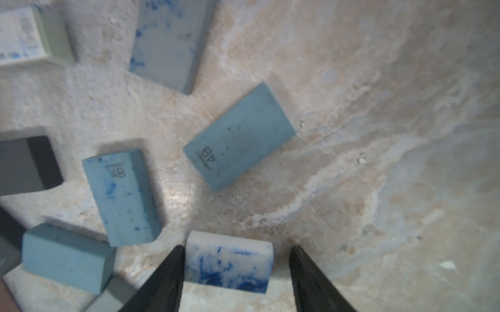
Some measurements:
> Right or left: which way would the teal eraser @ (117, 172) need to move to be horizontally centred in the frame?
right
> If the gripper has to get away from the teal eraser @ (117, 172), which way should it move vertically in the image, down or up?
down
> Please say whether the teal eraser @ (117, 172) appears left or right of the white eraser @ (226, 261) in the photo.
left
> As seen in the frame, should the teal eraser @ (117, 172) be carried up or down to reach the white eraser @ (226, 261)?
down
